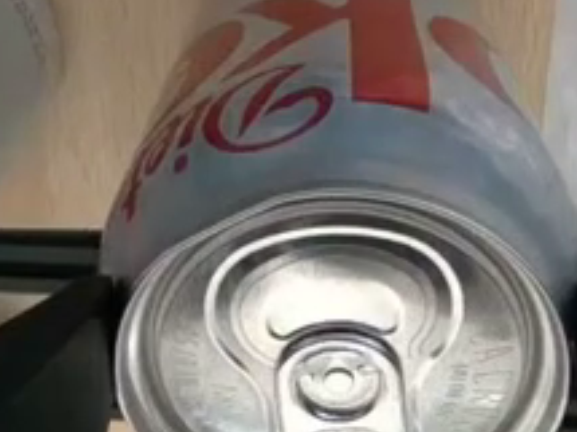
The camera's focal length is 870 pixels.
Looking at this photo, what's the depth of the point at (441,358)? That's 0.103 meters.
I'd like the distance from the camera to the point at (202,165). I'd say 0.102 meters.
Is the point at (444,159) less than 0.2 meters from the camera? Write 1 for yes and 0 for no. 1
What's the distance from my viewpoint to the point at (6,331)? Close to 0.089 meters.
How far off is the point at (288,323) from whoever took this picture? About 0.102 meters.
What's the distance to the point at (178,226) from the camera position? Depth: 0.097 meters.
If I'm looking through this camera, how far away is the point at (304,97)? Somewhere near 0.105 meters.
